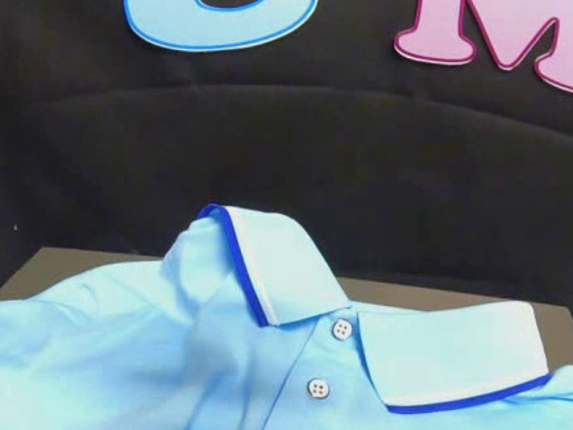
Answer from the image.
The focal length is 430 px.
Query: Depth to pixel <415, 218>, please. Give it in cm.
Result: 71.8 centimeters
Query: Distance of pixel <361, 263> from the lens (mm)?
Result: 778 millimeters
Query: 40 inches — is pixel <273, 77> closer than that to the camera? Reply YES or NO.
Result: YES
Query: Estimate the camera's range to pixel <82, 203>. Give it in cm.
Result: 81.1 centimeters
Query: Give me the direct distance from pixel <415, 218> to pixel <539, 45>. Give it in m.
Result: 0.418 meters
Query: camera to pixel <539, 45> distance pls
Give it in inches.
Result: 20.7 inches
